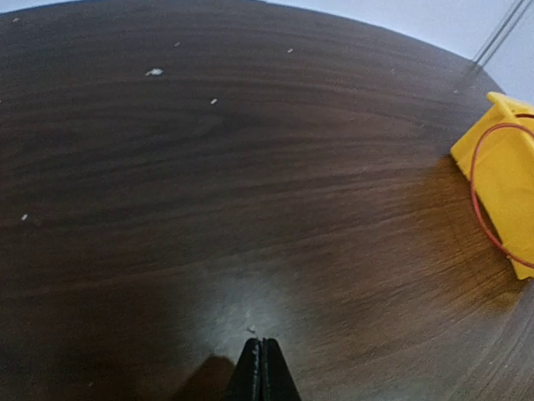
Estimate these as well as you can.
Aligning with the yellow bin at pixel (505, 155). Lateral correction? Vertical correction? Report lengths in metres.
=> 0.209 meters right, 0.040 meters up
If the gripper moves 0.2 meters in the direction it points, is it still short of the yellow bin, or not? Reply YES or NO.
=> NO
